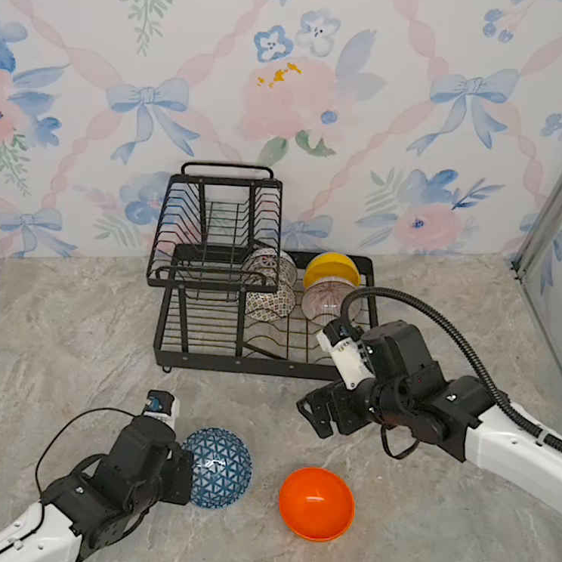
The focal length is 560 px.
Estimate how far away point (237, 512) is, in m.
0.89
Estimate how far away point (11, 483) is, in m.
0.92
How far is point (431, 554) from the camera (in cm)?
85.1
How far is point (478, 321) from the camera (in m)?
1.14
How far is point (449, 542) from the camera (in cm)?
86.4
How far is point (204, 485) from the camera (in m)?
0.85
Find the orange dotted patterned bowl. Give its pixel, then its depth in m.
(279, 304), 1.122 m
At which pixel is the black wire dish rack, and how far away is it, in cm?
(231, 301), 90.3 cm
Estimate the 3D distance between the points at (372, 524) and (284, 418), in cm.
22.4
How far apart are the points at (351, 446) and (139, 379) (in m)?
0.40
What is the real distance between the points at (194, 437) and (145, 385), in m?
0.23
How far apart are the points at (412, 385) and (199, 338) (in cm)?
54.0
